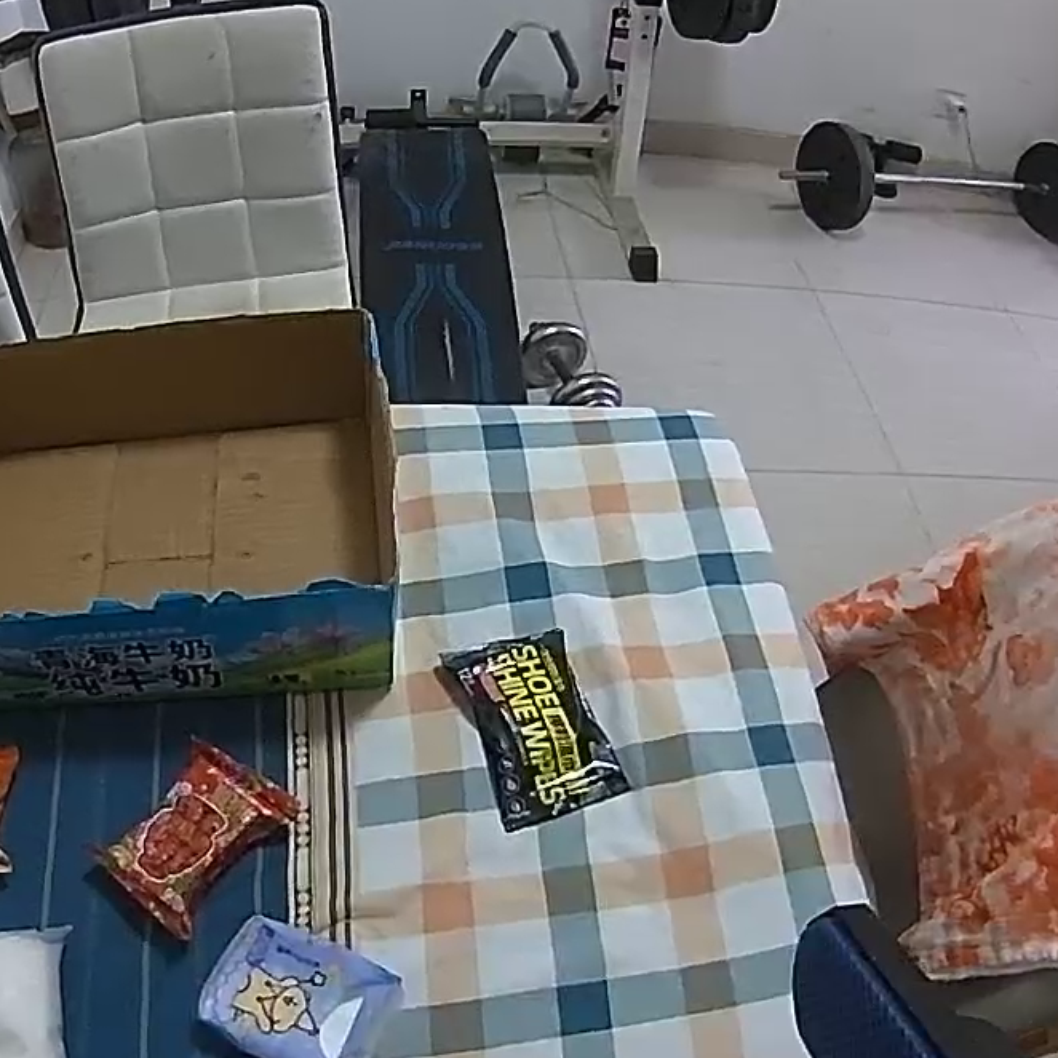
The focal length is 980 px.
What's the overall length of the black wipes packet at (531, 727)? 125 millimetres
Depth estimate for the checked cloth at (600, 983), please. 541 millimetres
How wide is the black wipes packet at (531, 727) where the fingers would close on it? 73 millimetres
